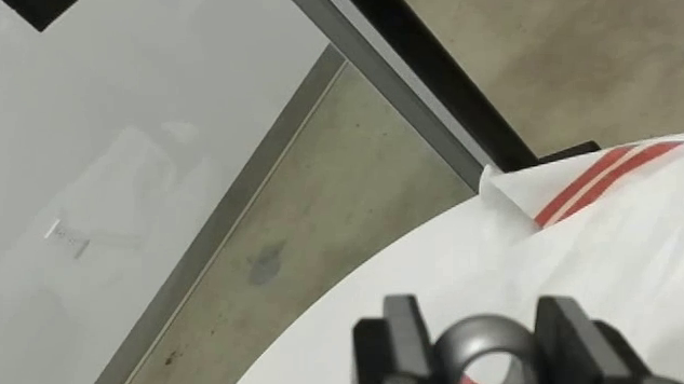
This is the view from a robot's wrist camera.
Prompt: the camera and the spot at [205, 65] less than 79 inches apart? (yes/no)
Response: No

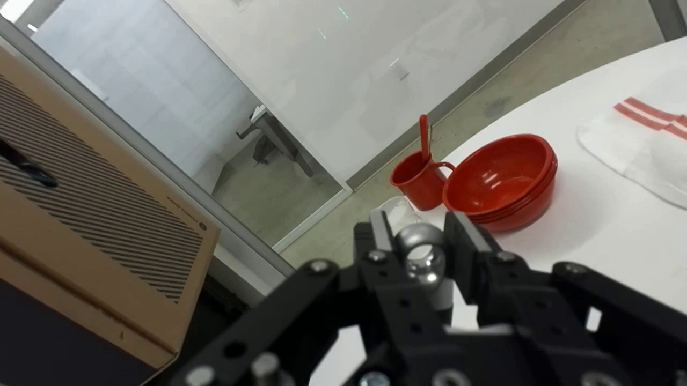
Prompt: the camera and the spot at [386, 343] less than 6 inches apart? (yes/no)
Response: Yes

